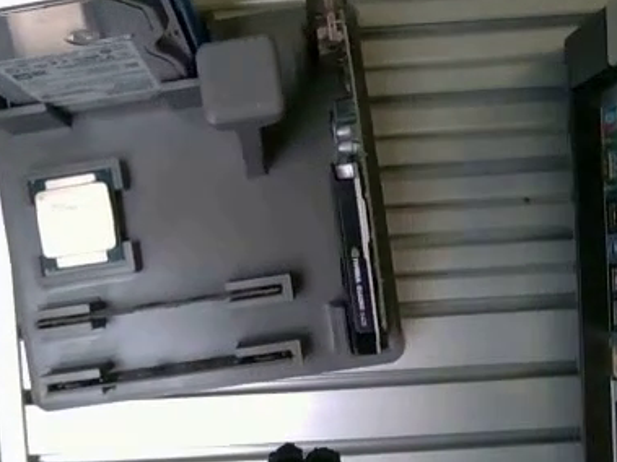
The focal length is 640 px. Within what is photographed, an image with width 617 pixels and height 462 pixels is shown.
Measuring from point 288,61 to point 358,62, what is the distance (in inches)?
1.55

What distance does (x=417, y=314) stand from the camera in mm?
372

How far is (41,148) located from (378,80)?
19.5 centimetres

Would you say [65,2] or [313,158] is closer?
[65,2]

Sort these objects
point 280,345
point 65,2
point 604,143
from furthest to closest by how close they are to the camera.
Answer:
1. point 604,143
2. point 280,345
3. point 65,2

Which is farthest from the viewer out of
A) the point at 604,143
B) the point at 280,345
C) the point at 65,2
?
the point at 604,143

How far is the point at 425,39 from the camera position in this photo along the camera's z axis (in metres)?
0.380

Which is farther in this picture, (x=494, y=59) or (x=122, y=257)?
(x=494, y=59)

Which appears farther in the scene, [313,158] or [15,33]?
[313,158]

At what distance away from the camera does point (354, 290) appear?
293mm

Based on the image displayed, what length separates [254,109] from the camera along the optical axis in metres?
0.229

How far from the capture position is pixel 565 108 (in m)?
0.378

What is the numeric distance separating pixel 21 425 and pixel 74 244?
0.115 m

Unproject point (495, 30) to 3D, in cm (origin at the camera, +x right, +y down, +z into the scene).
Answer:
(10.4, -11.2, 38.1)

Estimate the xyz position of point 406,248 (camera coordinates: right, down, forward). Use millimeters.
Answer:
(55, 11, 373)

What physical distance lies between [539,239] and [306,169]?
0.450 feet

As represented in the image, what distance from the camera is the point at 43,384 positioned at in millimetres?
332

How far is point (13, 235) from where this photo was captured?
35.4cm

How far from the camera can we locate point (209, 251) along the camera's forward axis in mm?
358

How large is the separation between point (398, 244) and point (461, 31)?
12.5 centimetres

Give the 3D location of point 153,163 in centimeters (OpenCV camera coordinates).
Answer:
(-8.8, -3.8, 36.1)

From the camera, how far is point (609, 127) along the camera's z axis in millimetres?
357

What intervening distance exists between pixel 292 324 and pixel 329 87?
5.21 inches
